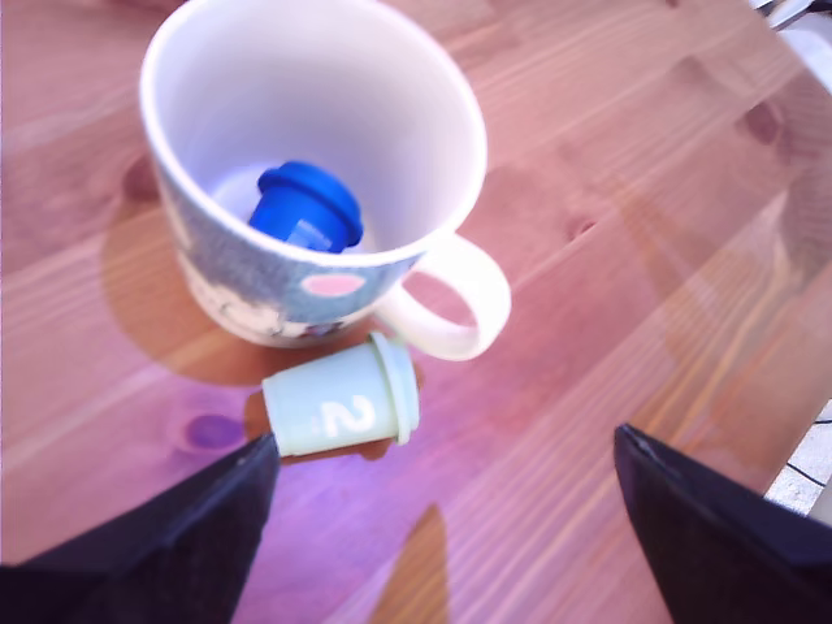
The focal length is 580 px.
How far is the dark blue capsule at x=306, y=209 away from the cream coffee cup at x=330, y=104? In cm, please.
3.7 cm.
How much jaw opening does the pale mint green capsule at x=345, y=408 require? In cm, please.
2.8 cm.
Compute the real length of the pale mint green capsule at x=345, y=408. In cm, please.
4.4 cm.
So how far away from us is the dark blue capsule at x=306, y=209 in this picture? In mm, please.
175 mm.
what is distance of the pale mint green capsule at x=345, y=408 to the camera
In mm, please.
172 mm.
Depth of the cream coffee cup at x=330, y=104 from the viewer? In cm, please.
18.6 cm.
